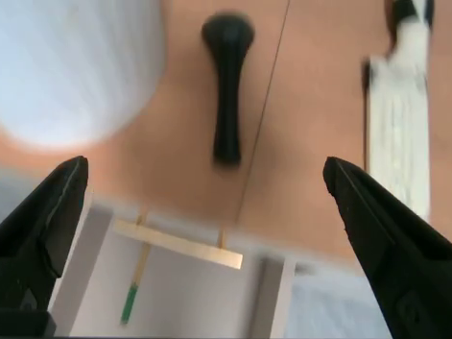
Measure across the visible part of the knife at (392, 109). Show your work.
True size ~ 4.6 cm
Edges: (363, 109), (427, 110)
Size in the image = sqrt((427 - 363)**2 + (110 - 109)**2) = 64 px
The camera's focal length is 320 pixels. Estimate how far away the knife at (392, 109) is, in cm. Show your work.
Depth = focal length * true size / size in the image = 320 * 4.6 / 64 = 23.0 cm
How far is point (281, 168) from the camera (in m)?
0.213
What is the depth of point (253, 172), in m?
0.212
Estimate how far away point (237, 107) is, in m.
0.226
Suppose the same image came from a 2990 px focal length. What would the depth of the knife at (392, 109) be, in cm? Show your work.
Depth = focal length * true size / size in the image = 2990 * 4.6 / 64 = 214.9 cm
